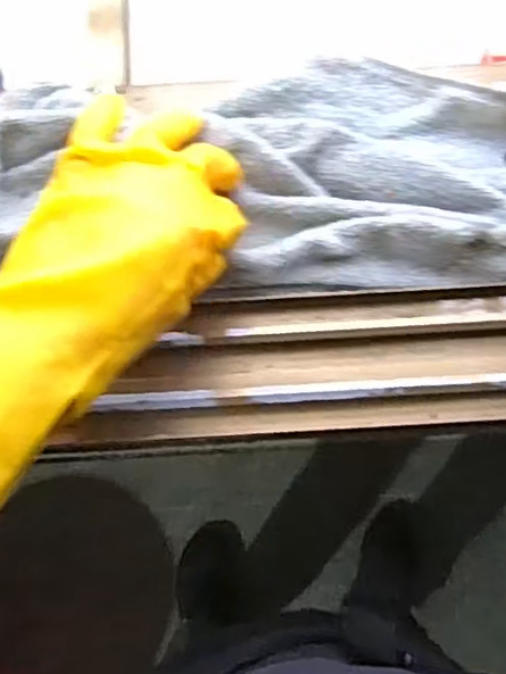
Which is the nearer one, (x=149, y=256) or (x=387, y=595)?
(x=149, y=256)

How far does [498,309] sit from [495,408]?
0.187 ft

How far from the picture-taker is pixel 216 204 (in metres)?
0.327

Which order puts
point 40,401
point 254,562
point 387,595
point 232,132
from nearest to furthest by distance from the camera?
point 40,401, point 232,132, point 387,595, point 254,562

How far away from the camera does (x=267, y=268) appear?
382 millimetres

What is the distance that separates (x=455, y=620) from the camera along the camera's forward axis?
1.277 metres

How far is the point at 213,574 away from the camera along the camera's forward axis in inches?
51.36

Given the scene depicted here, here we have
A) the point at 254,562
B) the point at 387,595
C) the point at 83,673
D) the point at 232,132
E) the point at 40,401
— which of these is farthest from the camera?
the point at 83,673

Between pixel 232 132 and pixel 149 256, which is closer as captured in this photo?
pixel 149 256

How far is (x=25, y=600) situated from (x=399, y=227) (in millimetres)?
1392

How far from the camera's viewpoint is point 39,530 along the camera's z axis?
153.0 cm

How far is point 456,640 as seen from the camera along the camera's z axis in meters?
1.281

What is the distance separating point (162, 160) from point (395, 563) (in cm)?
108.9

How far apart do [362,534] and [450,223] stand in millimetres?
1002

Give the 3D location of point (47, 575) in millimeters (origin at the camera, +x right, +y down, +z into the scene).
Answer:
(-439, 507, 1529)

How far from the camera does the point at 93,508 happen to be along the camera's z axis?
5.222 feet

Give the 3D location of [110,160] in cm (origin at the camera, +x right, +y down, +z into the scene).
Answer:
(-6.6, -8.2, 31.8)

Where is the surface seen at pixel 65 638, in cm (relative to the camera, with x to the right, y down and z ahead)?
(-39.7, 63.6, 152.7)

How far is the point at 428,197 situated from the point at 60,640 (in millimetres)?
1435

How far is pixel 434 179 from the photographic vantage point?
388mm

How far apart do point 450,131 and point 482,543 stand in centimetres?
105.7

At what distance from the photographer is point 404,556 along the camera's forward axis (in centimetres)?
125.7
